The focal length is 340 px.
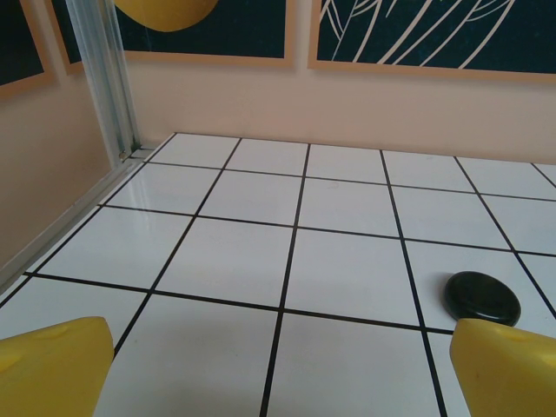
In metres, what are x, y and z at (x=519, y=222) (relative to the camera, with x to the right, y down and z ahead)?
(0.246, 0.013, 0.345)

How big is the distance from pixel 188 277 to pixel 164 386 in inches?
3.47

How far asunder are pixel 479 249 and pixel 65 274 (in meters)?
0.35

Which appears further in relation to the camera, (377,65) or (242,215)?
(377,65)

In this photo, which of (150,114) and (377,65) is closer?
(377,65)

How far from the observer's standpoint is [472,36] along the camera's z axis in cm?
39.8

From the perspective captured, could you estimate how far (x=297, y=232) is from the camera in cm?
32.4

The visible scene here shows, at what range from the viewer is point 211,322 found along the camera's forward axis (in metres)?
0.24

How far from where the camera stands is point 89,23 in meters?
0.42

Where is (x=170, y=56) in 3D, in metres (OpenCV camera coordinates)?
(-0.141, -0.206, 0.456)

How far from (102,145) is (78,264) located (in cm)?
25.7

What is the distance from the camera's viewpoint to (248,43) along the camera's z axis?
17.14 inches

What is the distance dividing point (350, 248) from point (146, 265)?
0.576ft

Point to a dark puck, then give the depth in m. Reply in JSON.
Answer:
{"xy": [484, 298], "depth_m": 0.242}

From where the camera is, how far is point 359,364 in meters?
0.21

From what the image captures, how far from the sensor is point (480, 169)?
1.438 ft

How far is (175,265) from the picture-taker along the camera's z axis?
0.28m
